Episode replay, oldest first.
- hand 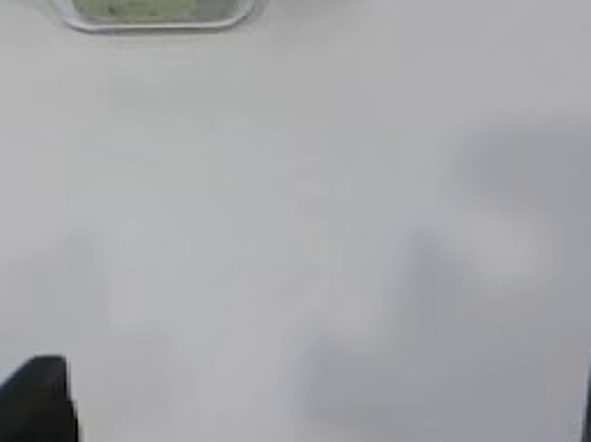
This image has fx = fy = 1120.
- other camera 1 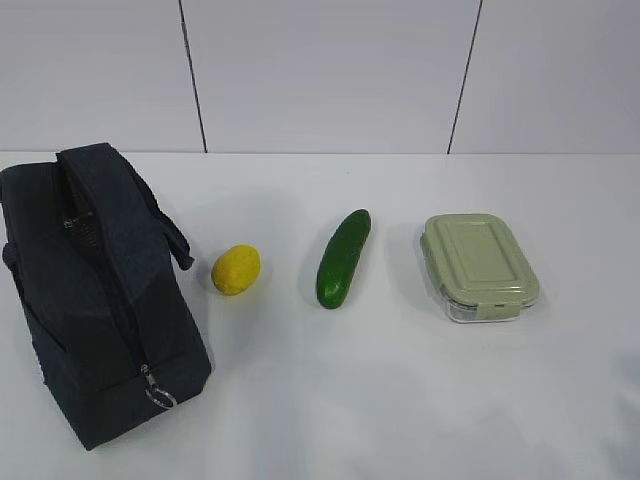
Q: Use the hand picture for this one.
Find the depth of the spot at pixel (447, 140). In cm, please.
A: 41.9 cm
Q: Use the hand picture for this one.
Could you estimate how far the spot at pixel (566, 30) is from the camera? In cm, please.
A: 44.5 cm
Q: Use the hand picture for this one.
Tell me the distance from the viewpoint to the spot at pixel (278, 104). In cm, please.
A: 43.5 cm
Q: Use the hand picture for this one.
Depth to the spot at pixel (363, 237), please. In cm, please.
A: 39.8 cm
